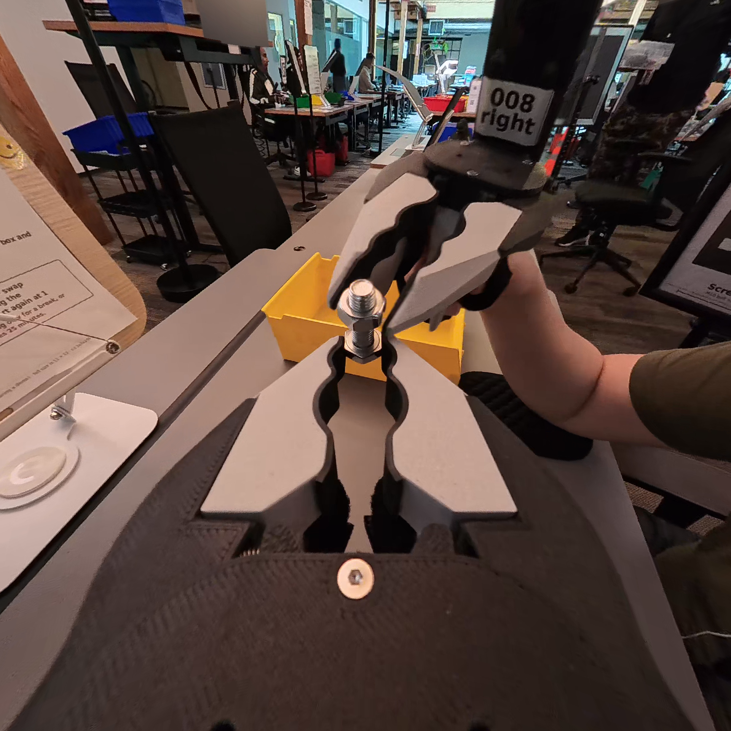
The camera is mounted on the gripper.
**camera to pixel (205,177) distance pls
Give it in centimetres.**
I'd say 83.7 centimetres.

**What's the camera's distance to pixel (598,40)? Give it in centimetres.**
Approximately 122.8 centimetres.

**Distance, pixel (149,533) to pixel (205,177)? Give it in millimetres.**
Roughly 1028 millimetres in a straight line.

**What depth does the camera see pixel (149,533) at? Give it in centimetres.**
About 6.0 centimetres.

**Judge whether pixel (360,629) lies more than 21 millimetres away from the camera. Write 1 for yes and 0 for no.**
1

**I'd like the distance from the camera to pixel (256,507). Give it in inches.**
2.6 inches or so.

